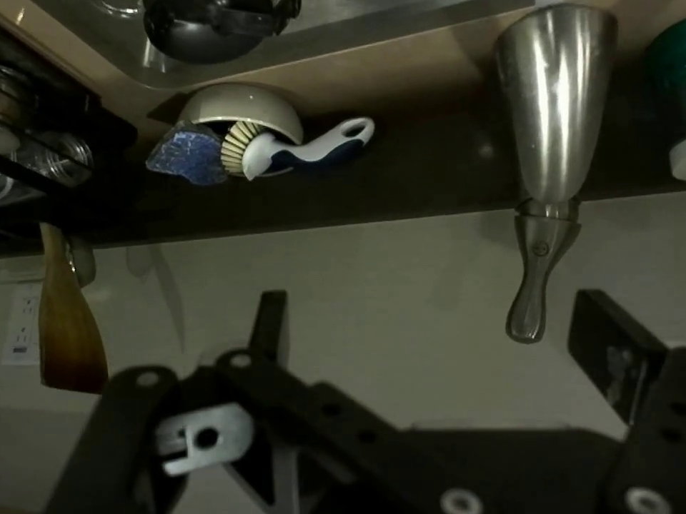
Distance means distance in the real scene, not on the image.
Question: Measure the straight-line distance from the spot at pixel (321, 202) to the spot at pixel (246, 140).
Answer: 10.9 centimetres

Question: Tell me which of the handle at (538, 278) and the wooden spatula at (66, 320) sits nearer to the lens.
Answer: the handle

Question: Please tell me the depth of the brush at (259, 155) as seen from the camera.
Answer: 52.3 centimetres

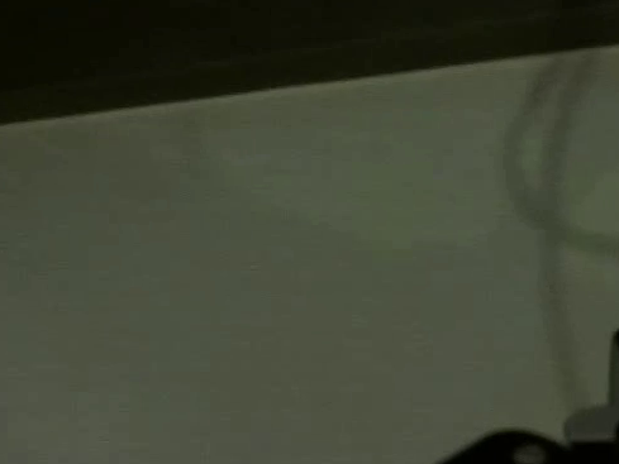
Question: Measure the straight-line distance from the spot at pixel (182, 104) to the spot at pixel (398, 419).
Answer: 16.0 centimetres

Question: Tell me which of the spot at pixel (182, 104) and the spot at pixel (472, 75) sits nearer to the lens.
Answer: the spot at pixel (472, 75)

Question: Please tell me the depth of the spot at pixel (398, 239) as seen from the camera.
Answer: 32.4 centimetres

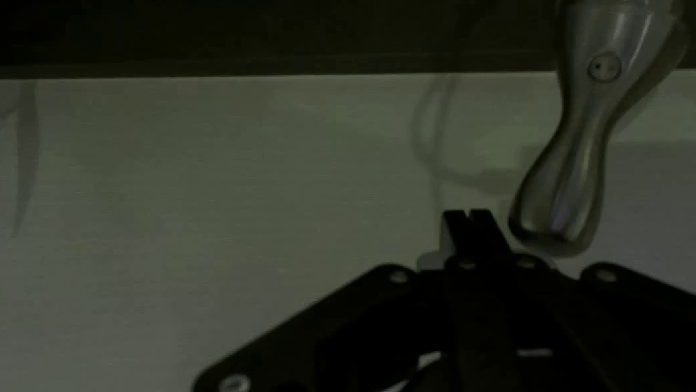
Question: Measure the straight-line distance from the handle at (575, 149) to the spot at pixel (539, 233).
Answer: 3.2 centimetres

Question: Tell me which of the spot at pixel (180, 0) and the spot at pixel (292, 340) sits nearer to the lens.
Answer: the spot at pixel (292, 340)

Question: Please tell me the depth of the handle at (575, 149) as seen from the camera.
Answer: 15.5 centimetres

